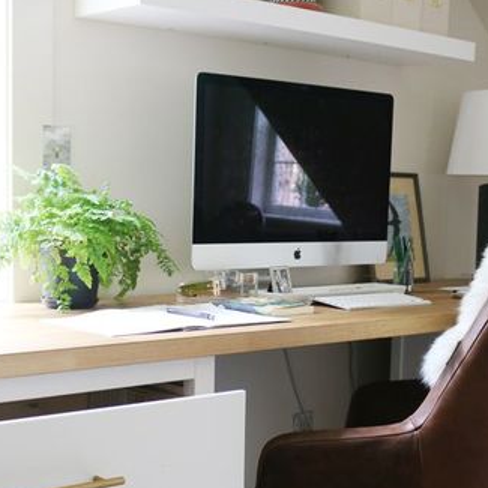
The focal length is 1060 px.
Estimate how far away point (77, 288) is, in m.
2.00
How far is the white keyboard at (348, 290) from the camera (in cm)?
253.9
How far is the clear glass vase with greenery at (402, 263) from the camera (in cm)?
279.5
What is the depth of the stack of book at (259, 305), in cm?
214.5
